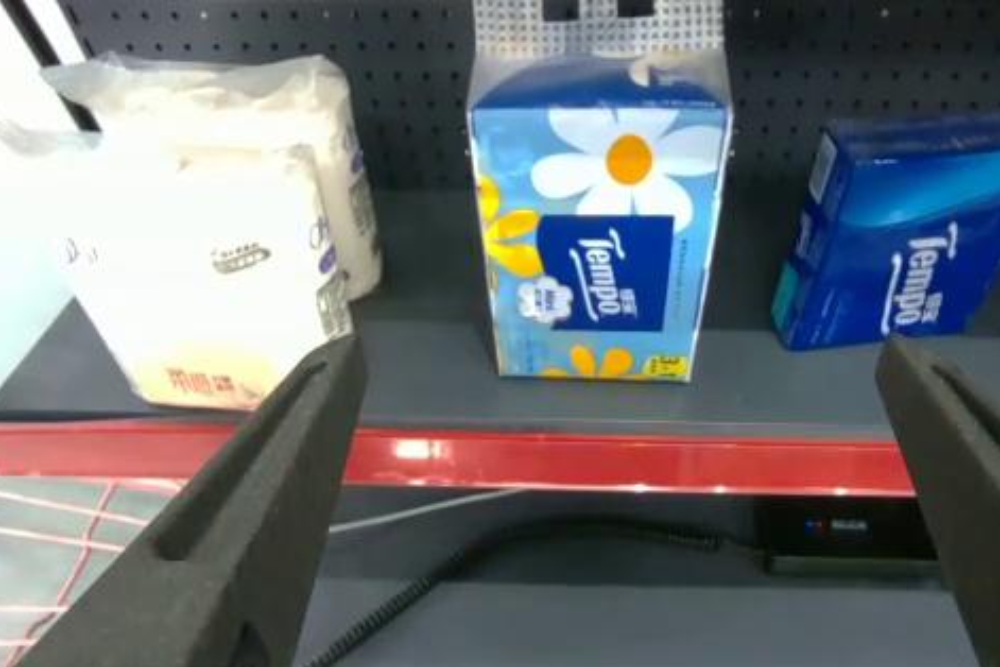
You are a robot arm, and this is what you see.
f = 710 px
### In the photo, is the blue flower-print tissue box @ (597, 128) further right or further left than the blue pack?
left

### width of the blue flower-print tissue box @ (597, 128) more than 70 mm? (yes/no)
Yes

